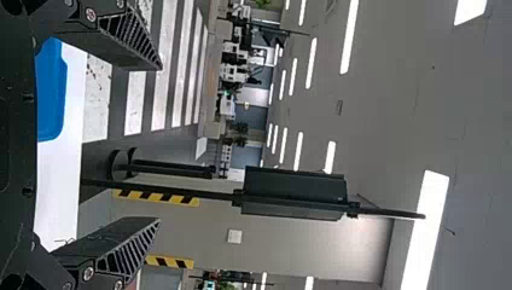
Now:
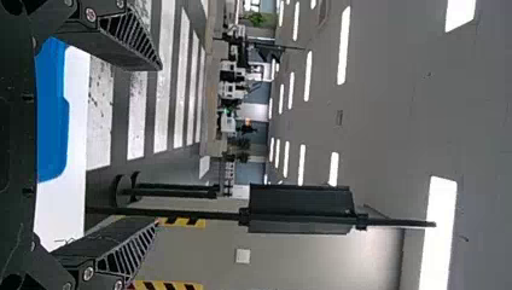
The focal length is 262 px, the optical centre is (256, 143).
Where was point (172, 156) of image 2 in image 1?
[169, 135]
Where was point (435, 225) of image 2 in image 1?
[424, 217]
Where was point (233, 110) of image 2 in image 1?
[233, 93]
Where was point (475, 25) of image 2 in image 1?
[485, 20]
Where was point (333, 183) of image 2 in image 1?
[328, 170]
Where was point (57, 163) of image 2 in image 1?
[53, 127]
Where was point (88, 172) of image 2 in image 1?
[85, 144]
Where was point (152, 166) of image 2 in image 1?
[149, 143]
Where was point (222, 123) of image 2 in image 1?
[222, 106]
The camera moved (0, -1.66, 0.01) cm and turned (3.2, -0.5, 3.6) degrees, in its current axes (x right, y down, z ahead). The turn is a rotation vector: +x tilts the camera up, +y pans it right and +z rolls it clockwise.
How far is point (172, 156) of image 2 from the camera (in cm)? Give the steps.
In image 1: (169, 135)
Lens distortion: small
Without the rotation = (169, 135) rotated by (-3.2, 0.5, -3.6) degrees = (172, 155)
Disparity in y = 155 - 156 = -1 px, too small to triangulate
Depth by eye ≈ 414.6 cm
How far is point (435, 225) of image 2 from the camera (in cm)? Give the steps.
In image 1: (424, 217)
Lens distortion: small
Without the rotation = (424, 217) rotated by (-3.2, 0.5, -3.6) degrees = (435, 222)
Disparity in y = 222 - 225 = -3 px, too small to triangulate
Depth by eye ≈ 172.7 cm
